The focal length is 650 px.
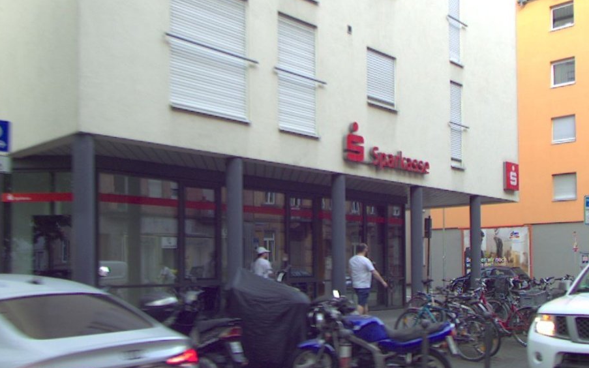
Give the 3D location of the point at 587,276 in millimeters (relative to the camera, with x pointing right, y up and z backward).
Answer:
(3599, -1117, -8186)

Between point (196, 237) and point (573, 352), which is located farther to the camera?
point (196, 237)

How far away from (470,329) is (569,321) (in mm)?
3130

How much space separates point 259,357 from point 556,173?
94.4 ft

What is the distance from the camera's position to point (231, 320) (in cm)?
759

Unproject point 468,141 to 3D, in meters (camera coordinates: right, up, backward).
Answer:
(4.79, 1.09, -18.54)

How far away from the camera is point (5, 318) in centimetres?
421

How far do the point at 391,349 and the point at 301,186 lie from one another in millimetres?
8395

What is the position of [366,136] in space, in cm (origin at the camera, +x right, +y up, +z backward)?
(159, 102, -1497)

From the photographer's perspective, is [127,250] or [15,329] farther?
[127,250]

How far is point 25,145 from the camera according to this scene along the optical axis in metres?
10.7

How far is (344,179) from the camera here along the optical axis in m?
14.2

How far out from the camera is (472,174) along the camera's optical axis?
18.6 metres

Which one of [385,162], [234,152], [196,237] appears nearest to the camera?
[234,152]

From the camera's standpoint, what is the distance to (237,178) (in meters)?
11.9

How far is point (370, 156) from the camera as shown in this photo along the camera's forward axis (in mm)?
15015

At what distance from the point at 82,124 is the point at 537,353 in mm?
6853

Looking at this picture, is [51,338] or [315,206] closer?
[51,338]

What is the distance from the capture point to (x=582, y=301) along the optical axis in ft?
23.0

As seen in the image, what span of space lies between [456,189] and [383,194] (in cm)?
202

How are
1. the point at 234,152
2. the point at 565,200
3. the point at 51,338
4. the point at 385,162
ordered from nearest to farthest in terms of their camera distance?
the point at 51,338 → the point at 234,152 → the point at 385,162 → the point at 565,200

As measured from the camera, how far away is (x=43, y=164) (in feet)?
38.0

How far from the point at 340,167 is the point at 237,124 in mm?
3094
